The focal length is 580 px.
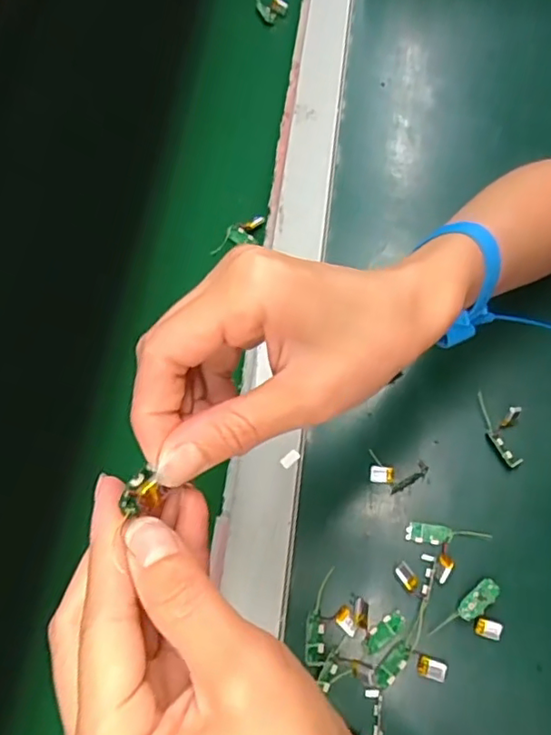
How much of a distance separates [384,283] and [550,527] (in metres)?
0.224

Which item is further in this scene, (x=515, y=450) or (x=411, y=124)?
(x=411, y=124)

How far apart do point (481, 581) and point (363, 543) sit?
0.075 m

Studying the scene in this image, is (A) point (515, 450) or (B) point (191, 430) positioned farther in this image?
(A) point (515, 450)

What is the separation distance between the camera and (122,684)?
0.175 metres

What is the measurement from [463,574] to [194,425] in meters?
0.224

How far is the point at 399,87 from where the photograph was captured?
19.03 inches

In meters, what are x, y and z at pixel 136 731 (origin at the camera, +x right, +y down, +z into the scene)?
(-0.035, 0.099, 0.170)

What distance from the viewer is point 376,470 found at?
1.215ft

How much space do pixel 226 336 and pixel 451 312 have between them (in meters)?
0.096

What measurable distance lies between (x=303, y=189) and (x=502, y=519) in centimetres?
28.7

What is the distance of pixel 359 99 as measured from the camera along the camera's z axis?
48.1 centimetres

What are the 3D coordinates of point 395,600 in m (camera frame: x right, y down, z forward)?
(0.075, 0.139, 0.343)

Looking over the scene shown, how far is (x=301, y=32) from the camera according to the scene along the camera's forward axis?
1.692 ft

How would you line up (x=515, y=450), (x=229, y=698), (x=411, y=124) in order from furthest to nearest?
1. (x=411, y=124)
2. (x=515, y=450)
3. (x=229, y=698)

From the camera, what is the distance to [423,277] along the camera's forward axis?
233 millimetres

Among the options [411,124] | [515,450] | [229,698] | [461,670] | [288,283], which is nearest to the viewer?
[229,698]

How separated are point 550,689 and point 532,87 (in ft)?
1.559

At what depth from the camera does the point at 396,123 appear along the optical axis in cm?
47.2

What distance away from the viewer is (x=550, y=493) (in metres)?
0.352

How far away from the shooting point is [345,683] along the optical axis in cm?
33.2

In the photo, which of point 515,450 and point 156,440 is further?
point 515,450

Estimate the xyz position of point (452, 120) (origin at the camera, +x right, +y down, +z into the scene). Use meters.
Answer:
(0.157, -0.215, 0.474)
